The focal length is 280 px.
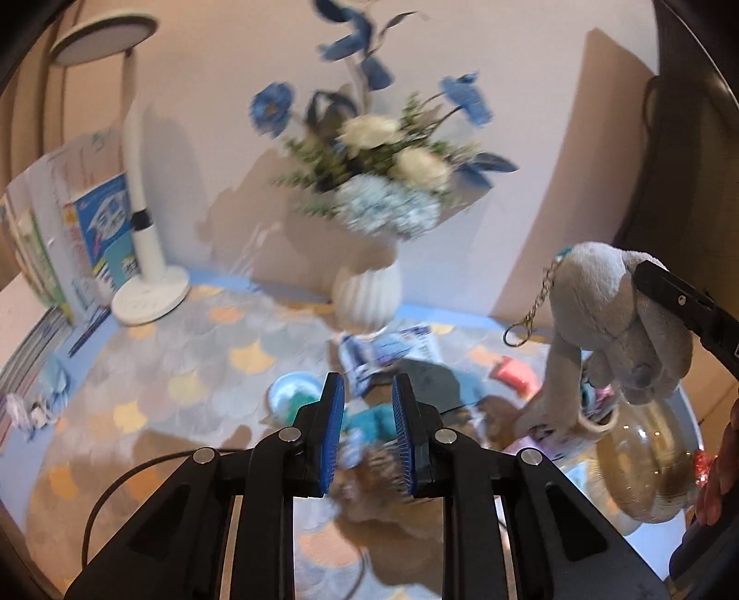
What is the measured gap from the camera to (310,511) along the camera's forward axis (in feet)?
0.698

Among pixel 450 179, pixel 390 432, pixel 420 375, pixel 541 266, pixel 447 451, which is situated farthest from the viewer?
pixel 541 266

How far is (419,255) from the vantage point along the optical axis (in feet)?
1.396

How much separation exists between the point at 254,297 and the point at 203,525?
0.421 m

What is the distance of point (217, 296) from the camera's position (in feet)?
1.370

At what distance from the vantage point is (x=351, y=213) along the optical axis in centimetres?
26.7

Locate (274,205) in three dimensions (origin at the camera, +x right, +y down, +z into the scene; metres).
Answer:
(-0.136, -0.152, 0.386)

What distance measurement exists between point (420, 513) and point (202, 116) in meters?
0.542

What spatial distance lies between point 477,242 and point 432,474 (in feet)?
1.296

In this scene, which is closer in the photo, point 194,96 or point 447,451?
point 447,451

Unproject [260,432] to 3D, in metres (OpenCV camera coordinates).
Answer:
(-0.112, 0.132, 0.266)

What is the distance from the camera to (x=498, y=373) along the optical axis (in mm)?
357

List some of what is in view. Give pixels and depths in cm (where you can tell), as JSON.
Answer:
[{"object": "black cable", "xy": [111, 488]}, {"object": "scale-patterned cloth", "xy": [185, 360], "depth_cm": 31.1}, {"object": "light blue round bowl", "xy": [291, 393], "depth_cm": 31.0}, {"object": "ring", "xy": [531, 314]}, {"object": "soft grey-blue plush toy", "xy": [614, 314]}, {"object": "round glass jar", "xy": [647, 471]}]

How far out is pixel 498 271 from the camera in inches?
16.86

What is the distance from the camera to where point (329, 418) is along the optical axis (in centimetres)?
8.3

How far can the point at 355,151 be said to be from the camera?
257mm

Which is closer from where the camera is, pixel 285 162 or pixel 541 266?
pixel 285 162

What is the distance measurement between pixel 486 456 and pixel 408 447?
0.022 meters
